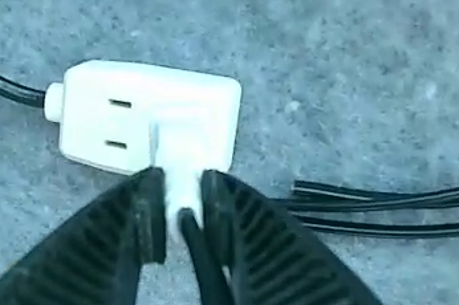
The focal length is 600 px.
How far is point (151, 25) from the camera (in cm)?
17.9
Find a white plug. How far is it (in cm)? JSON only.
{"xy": [187, 151], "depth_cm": 14.0}
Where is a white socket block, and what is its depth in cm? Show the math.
Position in the image: (135, 109)
Edges: (44, 106), (236, 133)
Span in pixels = √((236 - 44)² + (133 - 106)²) = 194 px
Actual span ≈ 5.8 cm
Distance from the camera = focal length · actual span / span in pixels = 600 · 5.8 / 194 = 17.9 cm
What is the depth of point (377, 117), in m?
0.171
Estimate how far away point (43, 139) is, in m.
0.193
